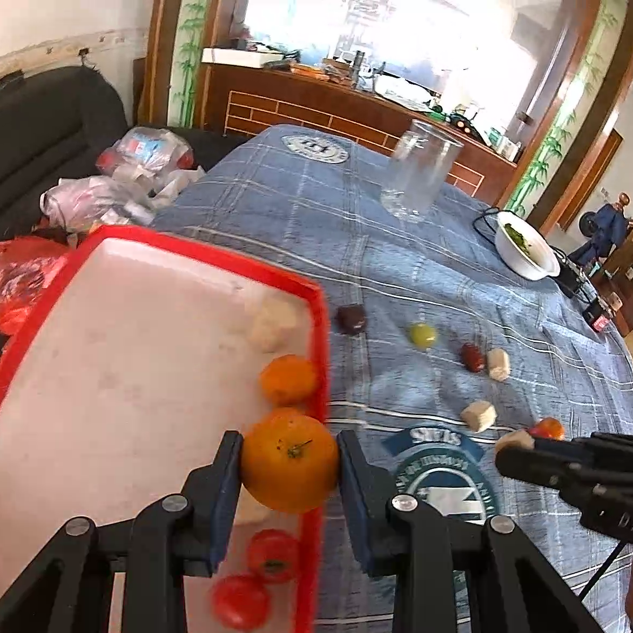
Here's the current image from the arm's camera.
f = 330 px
1. Quick check: is the orange near (288, 466) too wide for fingers that open to 8 centimeters?
No.
2. Is it left or right that the white bowl near (543, 264) needs to move in order to be horizontally centred in the image?
Left.
3. quick one: in the image, would the white bowl near (543, 264) go down or up to get to the orange near (288, 466)?
Down.
4. Judging by the image, which way, down or up, should the green grape go to reach the orange near (288, 466)?
Down.
